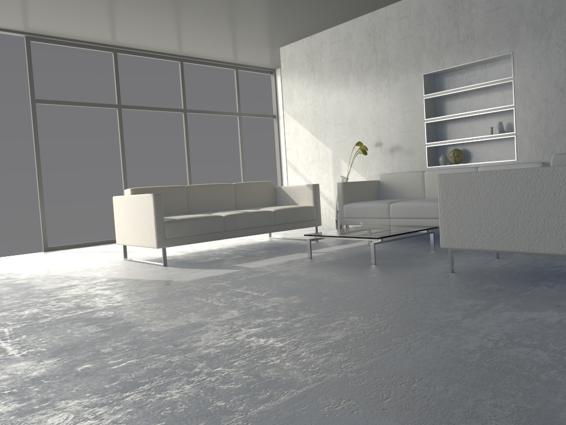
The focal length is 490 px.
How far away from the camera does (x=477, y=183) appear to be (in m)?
2.70

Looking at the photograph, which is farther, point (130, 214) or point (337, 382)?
point (130, 214)

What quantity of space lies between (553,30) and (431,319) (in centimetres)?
342

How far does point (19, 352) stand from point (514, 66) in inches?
175

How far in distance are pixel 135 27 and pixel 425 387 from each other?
5388 millimetres

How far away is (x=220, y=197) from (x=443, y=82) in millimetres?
2655

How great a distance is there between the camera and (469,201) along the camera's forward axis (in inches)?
108

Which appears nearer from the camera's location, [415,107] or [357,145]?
[415,107]

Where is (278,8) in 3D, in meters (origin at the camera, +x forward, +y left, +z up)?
(5.28, 0.04, 2.20)

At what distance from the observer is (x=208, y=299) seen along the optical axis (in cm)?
262

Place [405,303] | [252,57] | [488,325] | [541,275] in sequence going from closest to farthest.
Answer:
[488,325] → [405,303] → [541,275] → [252,57]

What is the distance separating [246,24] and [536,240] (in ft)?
14.3

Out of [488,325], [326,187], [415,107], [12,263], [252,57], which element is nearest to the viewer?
[488,325]

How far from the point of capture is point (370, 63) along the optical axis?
5.65 meters

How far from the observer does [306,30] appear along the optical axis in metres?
6.07

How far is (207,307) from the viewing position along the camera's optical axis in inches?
96.3

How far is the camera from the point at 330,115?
6164mm

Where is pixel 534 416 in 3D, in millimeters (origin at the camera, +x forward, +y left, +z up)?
(1149, -590, -477)

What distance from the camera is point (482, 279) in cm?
270

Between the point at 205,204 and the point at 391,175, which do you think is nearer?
the point at 205,204

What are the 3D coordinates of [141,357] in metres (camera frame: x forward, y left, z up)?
(1.75, 0.50, -0.52)

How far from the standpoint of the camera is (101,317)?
2.38 metres

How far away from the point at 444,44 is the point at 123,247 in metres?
3.72
